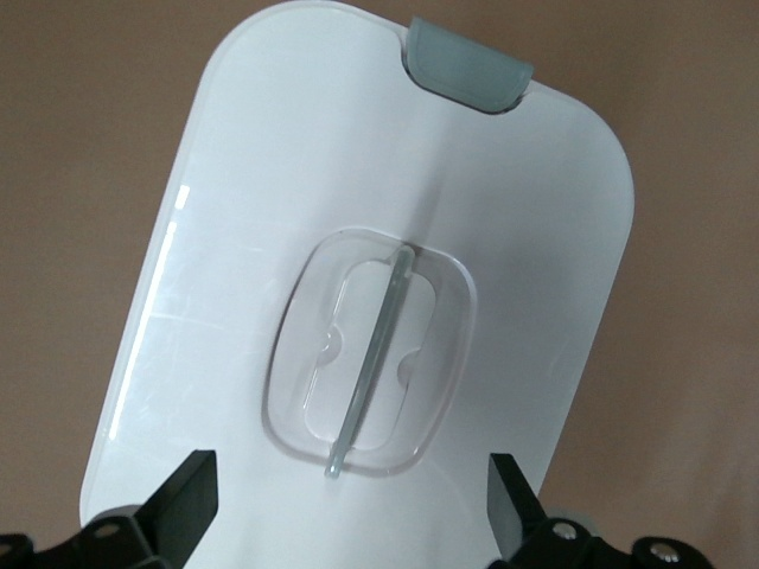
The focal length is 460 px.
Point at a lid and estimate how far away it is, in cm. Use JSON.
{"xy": [236, 213], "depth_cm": 22.6}
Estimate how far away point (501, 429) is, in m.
0.259
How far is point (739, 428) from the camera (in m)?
0.450
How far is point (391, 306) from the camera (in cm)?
24.2
